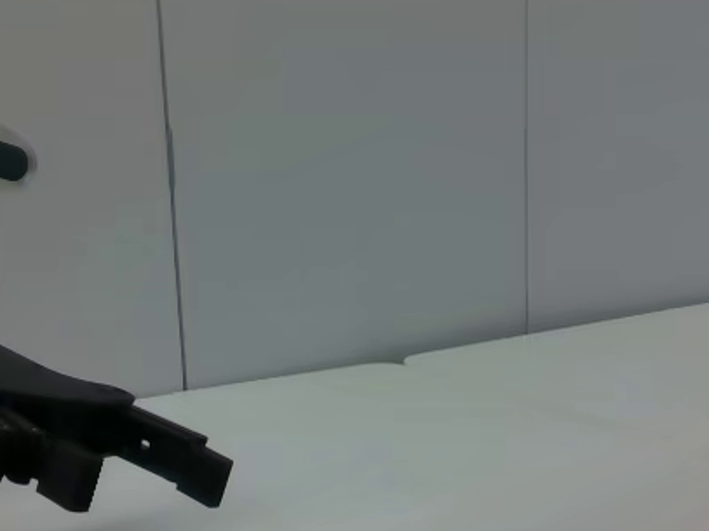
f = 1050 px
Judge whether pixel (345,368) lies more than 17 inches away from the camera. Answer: yes
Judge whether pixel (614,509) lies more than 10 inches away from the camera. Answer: yes
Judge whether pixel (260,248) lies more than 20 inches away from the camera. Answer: yes
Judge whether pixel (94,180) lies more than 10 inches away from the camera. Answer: yes
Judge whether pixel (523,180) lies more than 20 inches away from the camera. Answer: yes
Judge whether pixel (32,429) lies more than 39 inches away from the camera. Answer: no
